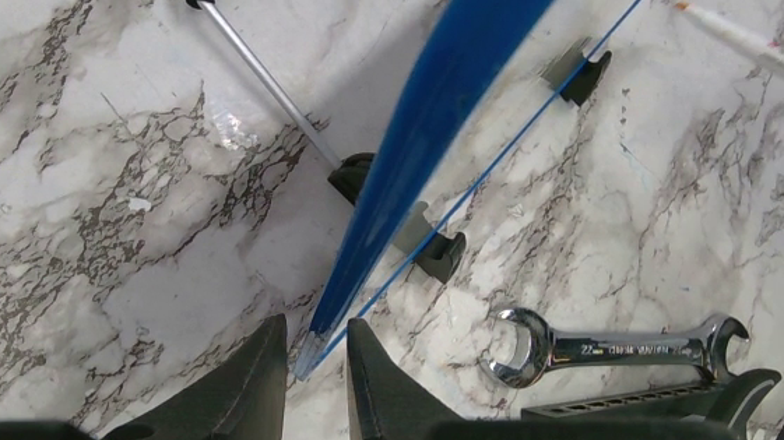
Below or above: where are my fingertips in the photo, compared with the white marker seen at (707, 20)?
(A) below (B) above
(A) below
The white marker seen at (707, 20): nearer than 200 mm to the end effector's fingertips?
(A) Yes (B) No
(B) No
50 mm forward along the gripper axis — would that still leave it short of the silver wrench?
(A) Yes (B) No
(A) Yes
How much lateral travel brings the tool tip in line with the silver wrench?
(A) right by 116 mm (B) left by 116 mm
(A) right by 116 mm
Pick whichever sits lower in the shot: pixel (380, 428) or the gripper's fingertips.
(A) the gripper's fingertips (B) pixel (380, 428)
(B) pixel (380, 428)
